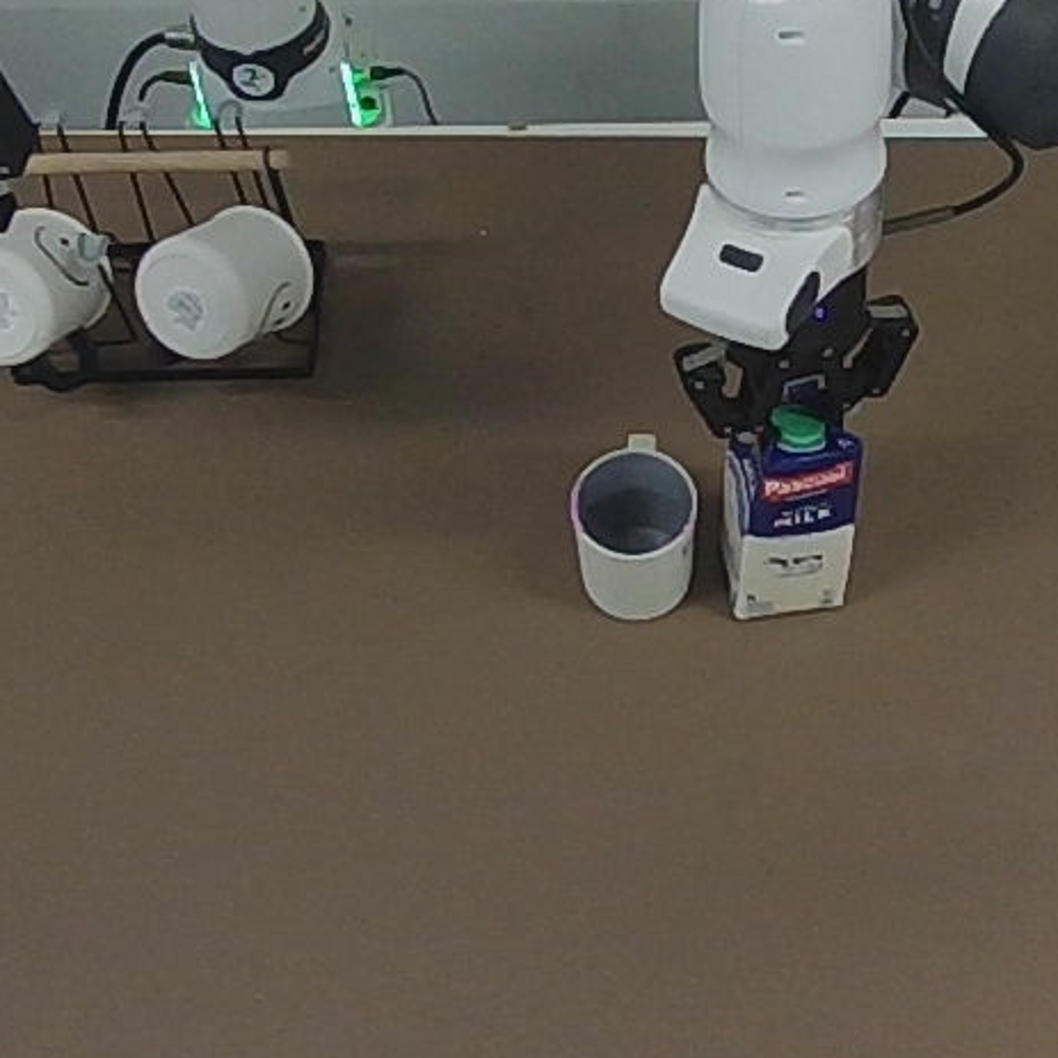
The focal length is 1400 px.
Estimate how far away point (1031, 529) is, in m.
1.018
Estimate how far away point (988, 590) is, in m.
0.988
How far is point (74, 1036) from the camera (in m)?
0.805
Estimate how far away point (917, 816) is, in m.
0.892
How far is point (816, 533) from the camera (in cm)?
88.2
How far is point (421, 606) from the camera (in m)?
0.971
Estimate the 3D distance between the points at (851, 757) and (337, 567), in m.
0.381
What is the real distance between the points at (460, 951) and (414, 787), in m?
0.108
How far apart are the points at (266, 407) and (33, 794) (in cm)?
31.8
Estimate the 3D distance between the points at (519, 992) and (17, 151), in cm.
53.8
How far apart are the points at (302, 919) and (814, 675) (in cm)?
35.6
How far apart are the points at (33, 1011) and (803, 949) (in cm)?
45.1
